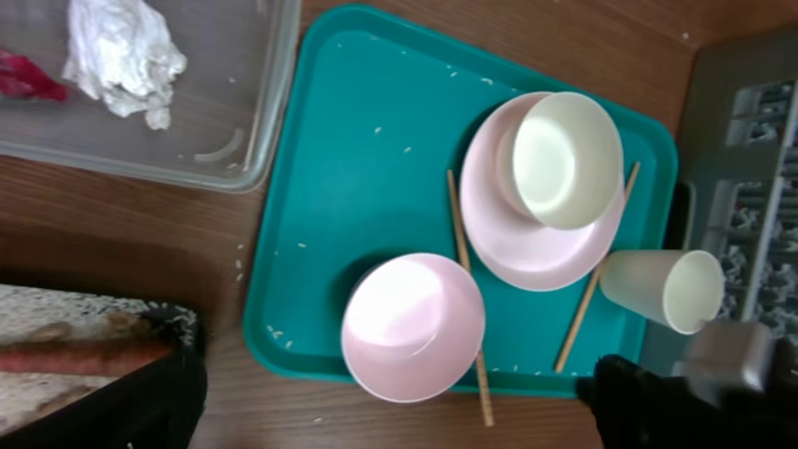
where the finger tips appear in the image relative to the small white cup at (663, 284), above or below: below
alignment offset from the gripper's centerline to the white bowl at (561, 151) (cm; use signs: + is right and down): [15.7, 3.6]
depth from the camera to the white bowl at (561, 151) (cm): 39.4
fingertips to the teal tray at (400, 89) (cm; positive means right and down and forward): [0.1, -2.4, 29.4]
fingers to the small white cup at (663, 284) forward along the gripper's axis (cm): 22.5
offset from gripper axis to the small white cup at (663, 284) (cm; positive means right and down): [23.3, 13.1]
